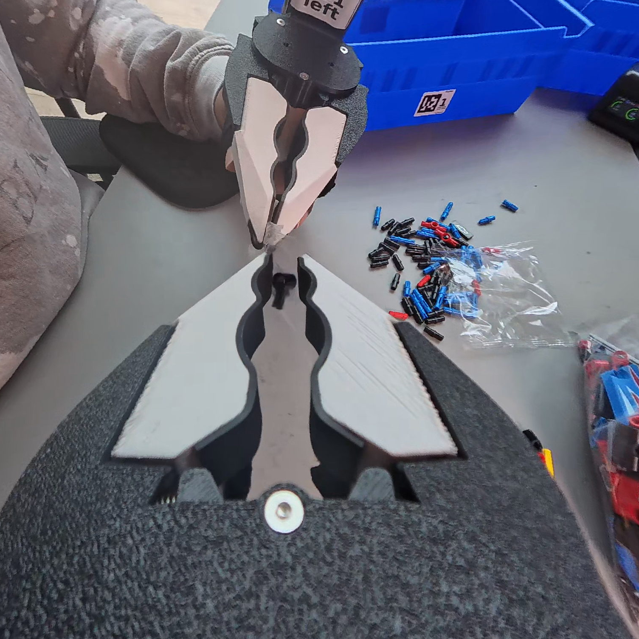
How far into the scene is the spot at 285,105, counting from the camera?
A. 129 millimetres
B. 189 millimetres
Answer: B
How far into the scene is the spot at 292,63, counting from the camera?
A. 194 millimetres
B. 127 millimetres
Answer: A
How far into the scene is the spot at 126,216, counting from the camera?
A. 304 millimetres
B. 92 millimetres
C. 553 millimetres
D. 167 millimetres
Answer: A
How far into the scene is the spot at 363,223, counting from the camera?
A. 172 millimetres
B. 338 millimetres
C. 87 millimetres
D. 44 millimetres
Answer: B
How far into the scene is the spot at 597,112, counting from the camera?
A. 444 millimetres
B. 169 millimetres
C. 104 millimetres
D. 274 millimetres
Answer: A
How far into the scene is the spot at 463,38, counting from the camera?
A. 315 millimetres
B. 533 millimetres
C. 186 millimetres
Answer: A
